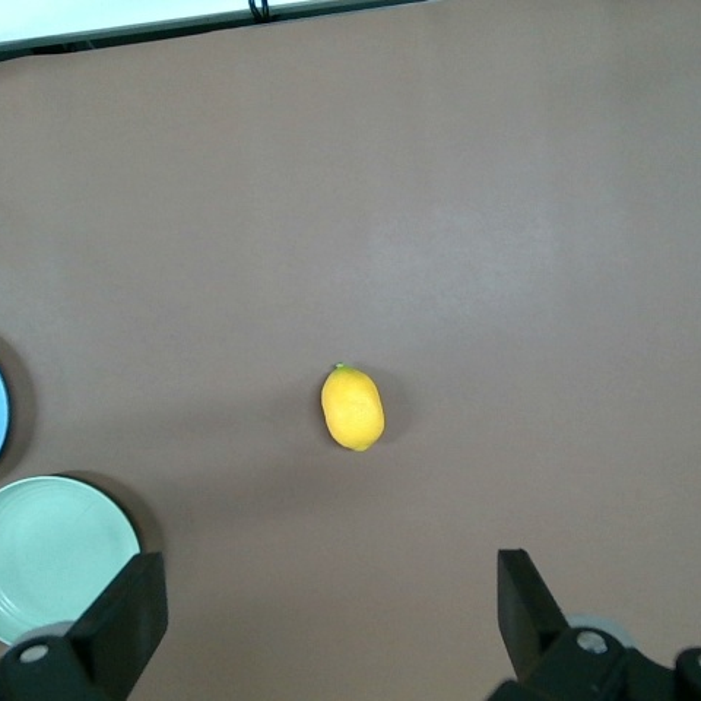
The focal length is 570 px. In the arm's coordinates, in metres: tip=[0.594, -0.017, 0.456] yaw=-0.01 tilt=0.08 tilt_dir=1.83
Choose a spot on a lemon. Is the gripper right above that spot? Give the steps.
Lemon: at (352, 405)
Where the gripper would land: (364, 395)
Error right in the picture: about -0.012 m
Error up in the picture: about -0.009 m
Picture right, in the arm's axes = (cos(yaw), sin(yaw)) = (cos(-0.01), sin(-0.01)) = (1.000, -0.010)
Picture up, in the arm's axes = (-sin(yaw), cos(yaw)) = (0.010, 1.000)
Move = error right * picture right + error up * picture up = -0.012 * (1.000, -0.010) + (-0.009) * (0.010, 1.000) = (-0.012, -0.009) m
Goal = tip + move = (0.594, -0.017) + (-0.012, -0.009) = (0.582, -0.026) m
Distance to move = sqrt((-0.012)^2 + (-0.009)^2) = 0.015 m
Lined up (within 0.02 m)? 0.015 < 0.02, so yes
